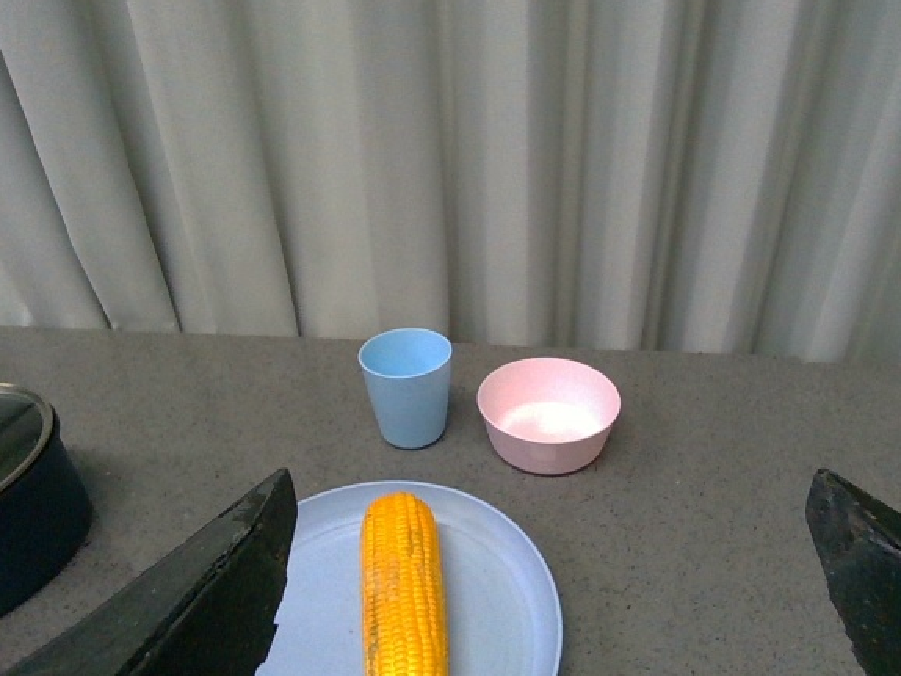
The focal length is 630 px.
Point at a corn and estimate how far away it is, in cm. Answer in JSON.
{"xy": [405, 639], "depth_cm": 32.5}
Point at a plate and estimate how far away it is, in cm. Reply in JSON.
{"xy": [503, 604], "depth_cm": 39.0}
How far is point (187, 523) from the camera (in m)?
0.47
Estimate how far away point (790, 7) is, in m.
0.51
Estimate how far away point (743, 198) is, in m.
0.59
